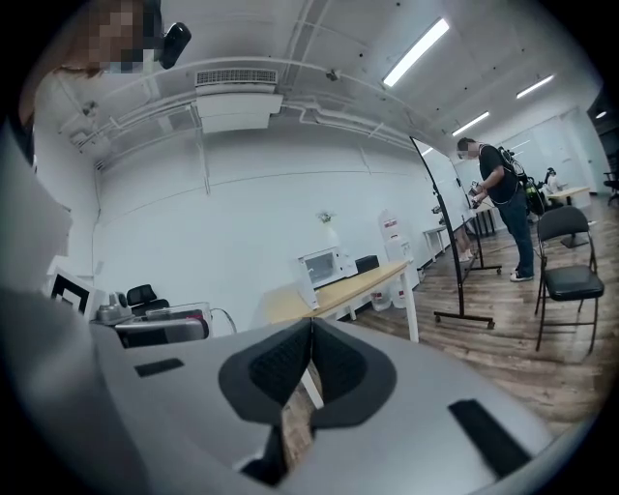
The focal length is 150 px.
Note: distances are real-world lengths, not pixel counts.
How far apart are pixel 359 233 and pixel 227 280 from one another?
188.7cm

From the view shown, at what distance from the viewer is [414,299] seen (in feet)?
5.68

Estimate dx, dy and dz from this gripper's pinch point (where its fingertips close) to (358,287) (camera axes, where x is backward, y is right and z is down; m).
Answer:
(-0.689, 0.269, 0.180)

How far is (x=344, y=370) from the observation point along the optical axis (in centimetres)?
6.6

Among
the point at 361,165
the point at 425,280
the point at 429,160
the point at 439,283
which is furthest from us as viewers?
the point at 361,165

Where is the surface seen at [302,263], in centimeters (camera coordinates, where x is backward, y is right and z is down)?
(-65.2, -4.6, 7.5)

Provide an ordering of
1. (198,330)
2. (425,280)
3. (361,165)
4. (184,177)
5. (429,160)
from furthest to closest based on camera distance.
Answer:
(361,165)
(425,280)
(184,177)
(429,160)
(198,330)

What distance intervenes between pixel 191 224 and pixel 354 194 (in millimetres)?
2337

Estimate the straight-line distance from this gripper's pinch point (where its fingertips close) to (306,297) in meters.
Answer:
0.64

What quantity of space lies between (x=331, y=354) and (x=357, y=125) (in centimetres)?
299.0

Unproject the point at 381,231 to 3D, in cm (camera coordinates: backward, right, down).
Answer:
(-232.5, 116.9, -26.0)

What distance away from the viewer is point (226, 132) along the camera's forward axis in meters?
1.67

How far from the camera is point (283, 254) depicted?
1708 millimetres

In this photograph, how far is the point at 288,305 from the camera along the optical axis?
0.84m

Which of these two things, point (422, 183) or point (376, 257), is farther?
point (422, 183)

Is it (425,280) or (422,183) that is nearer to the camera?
(425,280)

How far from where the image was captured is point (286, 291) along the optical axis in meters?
1.31

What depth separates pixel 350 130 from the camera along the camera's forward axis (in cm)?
204.4

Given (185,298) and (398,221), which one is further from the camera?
(398,221)

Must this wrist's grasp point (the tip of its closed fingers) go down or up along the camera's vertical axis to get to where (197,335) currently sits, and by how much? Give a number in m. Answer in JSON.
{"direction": "down", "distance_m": 0.030}

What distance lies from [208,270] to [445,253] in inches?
190.89

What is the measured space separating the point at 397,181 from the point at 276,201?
2707mm

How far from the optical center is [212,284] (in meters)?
1.37

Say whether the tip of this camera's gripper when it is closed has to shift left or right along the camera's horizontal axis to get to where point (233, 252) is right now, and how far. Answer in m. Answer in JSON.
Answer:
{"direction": "left", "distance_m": 0.867}

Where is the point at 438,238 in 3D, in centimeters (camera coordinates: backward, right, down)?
(-305.6, 323.8, -22.1)

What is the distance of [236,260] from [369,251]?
1877 millimetres

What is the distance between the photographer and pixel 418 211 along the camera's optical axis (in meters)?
2.94
